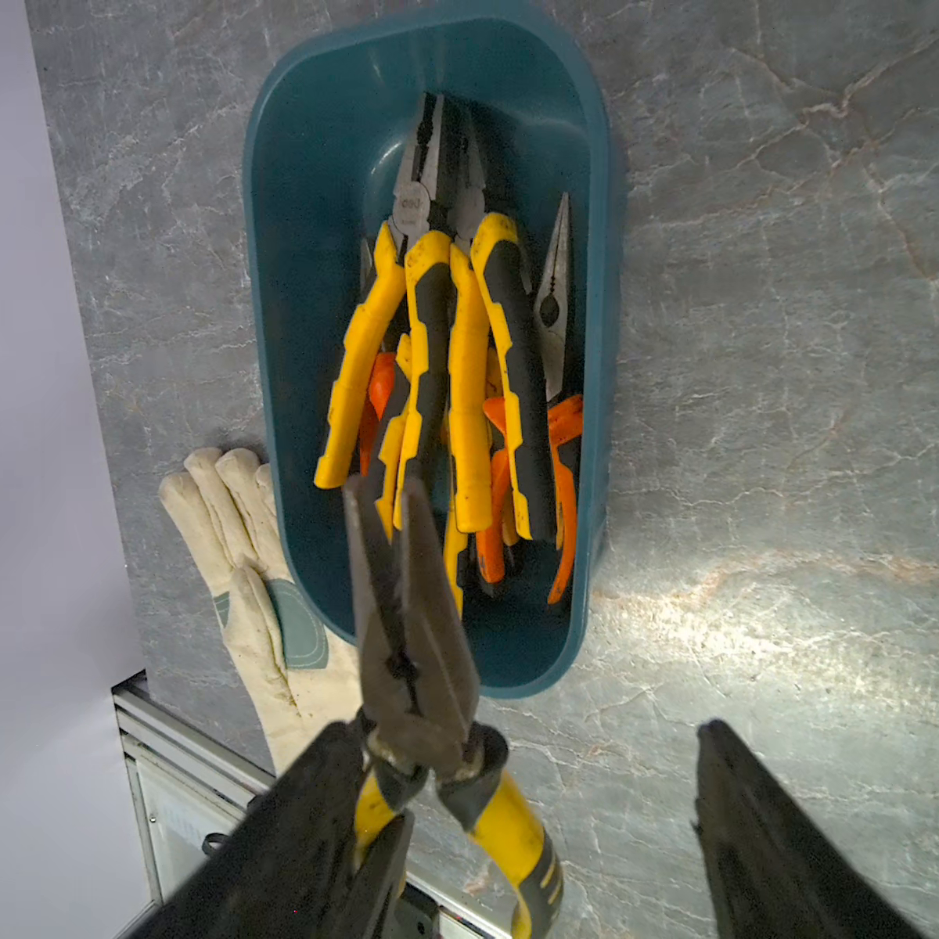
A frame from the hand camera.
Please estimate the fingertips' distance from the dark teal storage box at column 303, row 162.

Roughly 246 millimeters.

